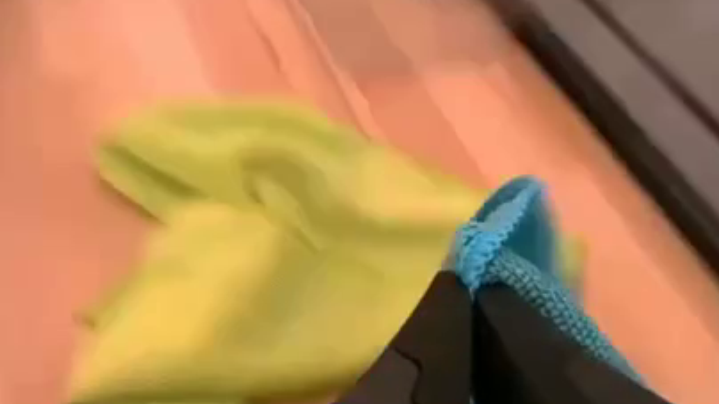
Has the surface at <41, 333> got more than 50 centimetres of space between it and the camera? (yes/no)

No.

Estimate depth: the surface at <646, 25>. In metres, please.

1.96 metres.

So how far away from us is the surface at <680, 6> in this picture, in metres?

2.05 metres.

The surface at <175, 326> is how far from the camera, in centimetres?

27 centimetres.

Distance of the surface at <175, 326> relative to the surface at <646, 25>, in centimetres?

213 centimetres.

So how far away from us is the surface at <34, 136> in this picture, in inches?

14 inches.

